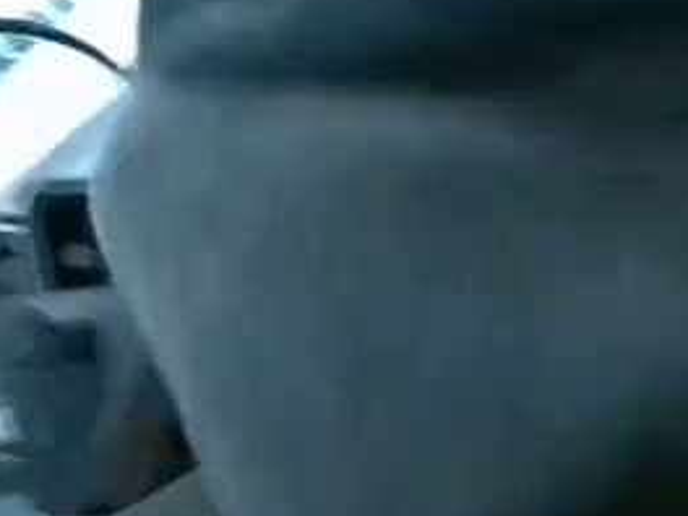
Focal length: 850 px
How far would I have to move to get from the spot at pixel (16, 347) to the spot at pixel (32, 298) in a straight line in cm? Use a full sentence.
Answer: The direct distance between the spot at pixel (16, 347) and the spot at pixel (32, 298) works out to 1.5 centimetres.
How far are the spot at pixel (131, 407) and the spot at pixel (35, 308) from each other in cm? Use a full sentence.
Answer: Taking depth into account, the spot at pixel (131, 407) and the spot at pixel (35, 308) are 4.2 centimetres apart.
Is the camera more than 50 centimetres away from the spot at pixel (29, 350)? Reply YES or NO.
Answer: NO
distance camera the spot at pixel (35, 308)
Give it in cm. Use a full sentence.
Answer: The spot at pixel (35, 308) has a depth from the camera of 23.4 centimetres.
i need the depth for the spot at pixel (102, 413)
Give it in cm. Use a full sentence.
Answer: Seen from the camera, the spot at pixel (102, 413) lies at a depth of 21.8 centimetres.
